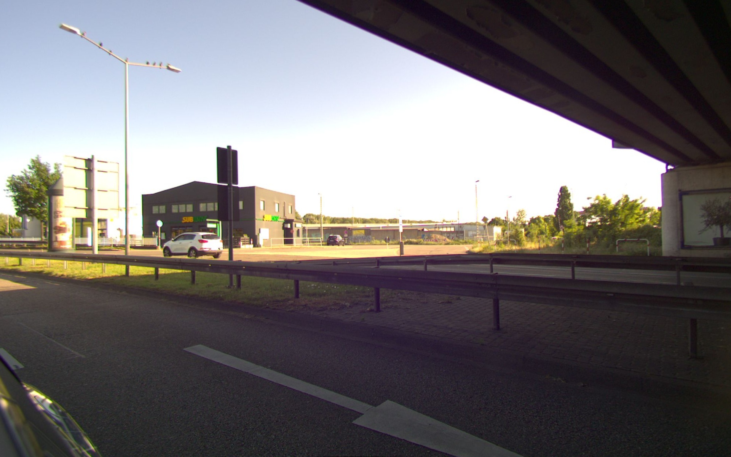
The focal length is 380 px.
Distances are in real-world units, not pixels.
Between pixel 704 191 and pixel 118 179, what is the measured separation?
1196 inches

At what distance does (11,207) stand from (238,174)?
48.0m

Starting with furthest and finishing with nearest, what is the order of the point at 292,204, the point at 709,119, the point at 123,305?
the point at 292,204, the point at 709,119, the point at 123,305

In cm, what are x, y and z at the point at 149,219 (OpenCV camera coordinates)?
(-2863, -97, 5164)

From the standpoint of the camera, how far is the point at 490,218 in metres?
29.0

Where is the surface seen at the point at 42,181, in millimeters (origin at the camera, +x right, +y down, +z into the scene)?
(-35543, -5026, 42486)

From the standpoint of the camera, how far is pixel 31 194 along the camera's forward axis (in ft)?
136

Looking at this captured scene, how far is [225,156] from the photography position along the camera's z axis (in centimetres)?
969

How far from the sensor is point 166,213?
50856 mm

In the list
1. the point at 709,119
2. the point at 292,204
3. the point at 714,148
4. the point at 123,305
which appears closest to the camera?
the point at 123,305

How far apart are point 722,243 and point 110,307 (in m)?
25.0

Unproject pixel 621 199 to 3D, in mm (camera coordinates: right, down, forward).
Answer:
(32237, -3282, 46829)

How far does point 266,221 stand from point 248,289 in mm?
40369

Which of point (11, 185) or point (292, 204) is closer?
point (11, 185)

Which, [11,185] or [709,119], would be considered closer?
[709,119]

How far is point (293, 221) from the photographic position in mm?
53044

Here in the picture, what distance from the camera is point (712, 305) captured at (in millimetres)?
3434

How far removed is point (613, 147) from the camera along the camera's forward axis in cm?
2200

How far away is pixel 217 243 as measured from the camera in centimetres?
2192

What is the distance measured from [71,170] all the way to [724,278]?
27674 mm

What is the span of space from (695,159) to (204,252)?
87.9ft

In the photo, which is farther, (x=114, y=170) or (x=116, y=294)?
(x=114, y=170)

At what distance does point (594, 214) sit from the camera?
48.9 meters
